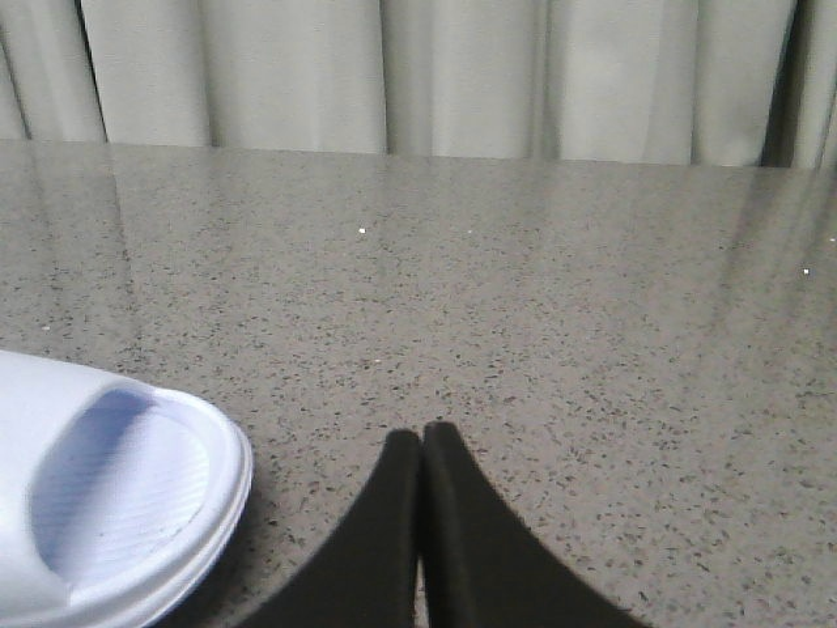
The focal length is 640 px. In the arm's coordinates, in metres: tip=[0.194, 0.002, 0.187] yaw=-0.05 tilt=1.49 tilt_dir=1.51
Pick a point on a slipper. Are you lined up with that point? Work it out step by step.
Slipper: pixel (126, 474)
Going straight down, the gripper lands: below the picture
Gap right in the picture ≈ -0.091 m
Gap up in the picture ≈ 0.068 m
Picture right, in the arm's axes = (cos(yaw), sin(yaw)) = (cos(-0.05), sin(-0.05)) = (0.999, -0.050)
Picture up, in the arm's axes = (-sin(yaw), cos(yaw)) = (0.050, 0.999)
Move = gap right · picture right + gap up · picture up = -0.091 · (0.999, -0.050) + 0.068 · (0.050, 0.999) = (-0.088, 0.072) m
Target = tip + move = (0.194, 0.002) + (-0.088, 0.072) = (0.106, 0.074) m
Distance to move = √((-0.088)² + 0.072²) = 0.114 m
Lined up (within 0.02 m)? 0.114 ≥ 0.02, so no
